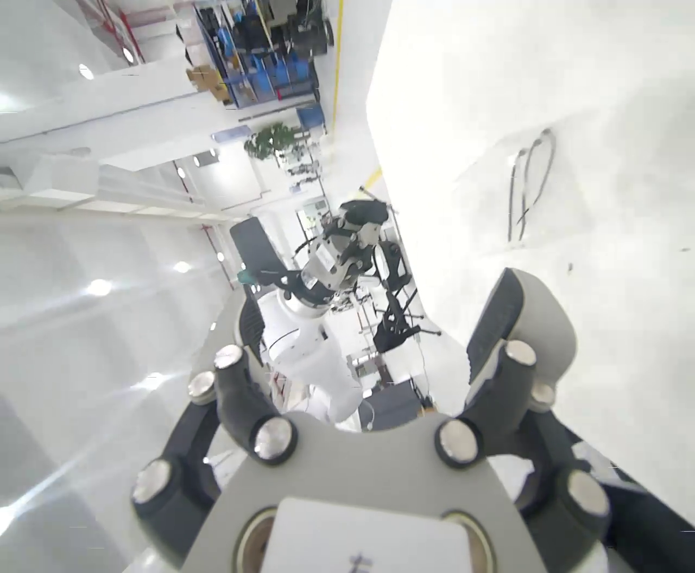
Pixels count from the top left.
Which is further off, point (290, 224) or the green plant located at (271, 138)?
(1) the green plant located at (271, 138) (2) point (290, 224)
(2) point (290, 224)
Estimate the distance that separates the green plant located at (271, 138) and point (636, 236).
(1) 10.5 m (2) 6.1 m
(2) 6.1 m
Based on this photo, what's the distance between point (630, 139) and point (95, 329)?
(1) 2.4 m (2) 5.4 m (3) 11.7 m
(2) 5.4 m
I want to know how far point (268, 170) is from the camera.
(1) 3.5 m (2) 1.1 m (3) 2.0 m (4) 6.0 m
(4) 6.0 m
